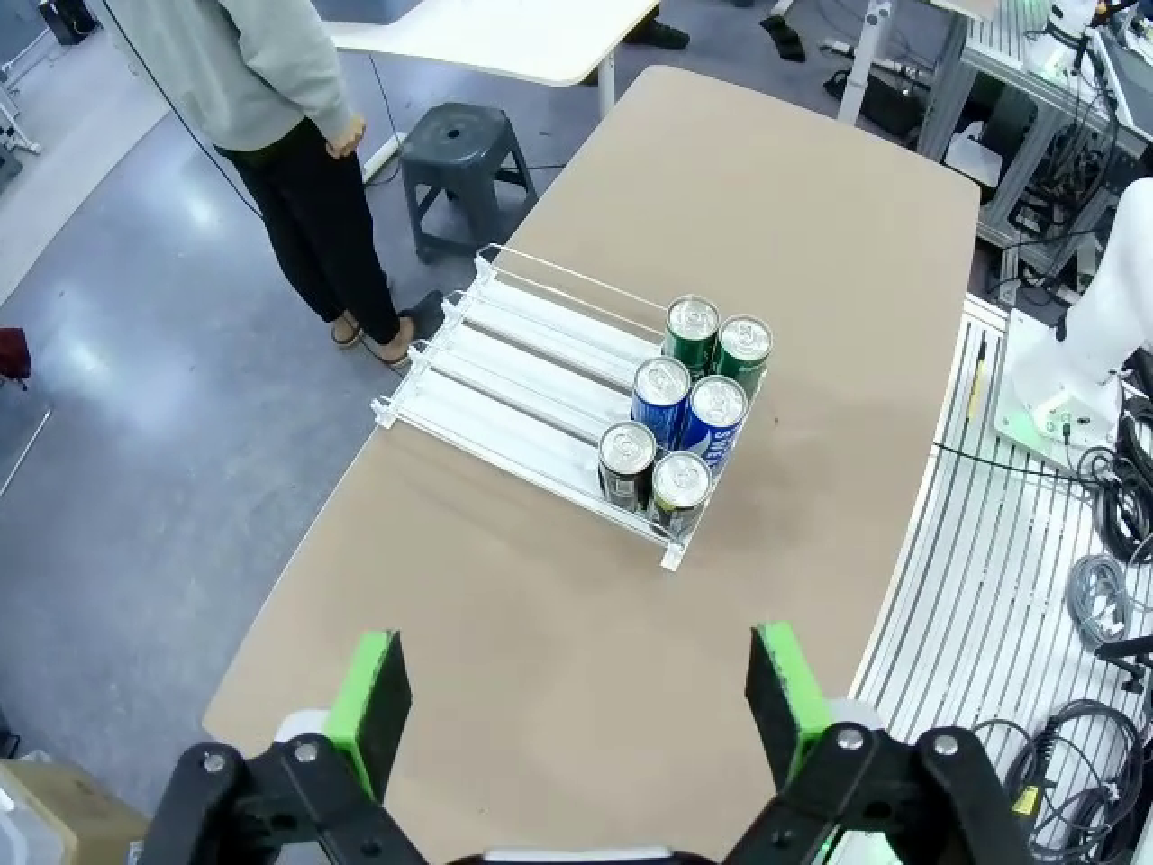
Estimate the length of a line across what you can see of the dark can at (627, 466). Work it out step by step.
Real size: about 4.6 cm
Opposite edges: (599, 466), (651, 466)
Apparent size = 651 - 599 = 52 px
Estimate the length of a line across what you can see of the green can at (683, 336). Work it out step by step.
Real size: about 4.8 cm
Opposite edges: (666, 334), (716, 341)
Apparent size = sqrt((716 - 666)^2 + (341 - 334)^2) = 50 px
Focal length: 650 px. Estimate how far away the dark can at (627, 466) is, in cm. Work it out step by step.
Depth = focal length * real size / apparent size = 650 * 4.6 / 52 = 57.5 cm
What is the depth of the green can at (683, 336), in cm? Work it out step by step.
Depth = focal length * real size / apparent size = 650 * 4.8 / 50 = 62.4 cm
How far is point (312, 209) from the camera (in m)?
1.214
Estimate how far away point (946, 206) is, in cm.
83.9
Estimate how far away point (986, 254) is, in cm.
180.5
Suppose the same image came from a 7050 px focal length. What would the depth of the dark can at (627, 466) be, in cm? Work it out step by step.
Depth = focal length * real size / apparent size = 7050 * 4.6 / 52 = 623.7 cm
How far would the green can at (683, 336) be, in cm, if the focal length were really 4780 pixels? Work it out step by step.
Depth = focal length * real size / apparent size = 4780 * 4.8 / 50 = 458.9 cm
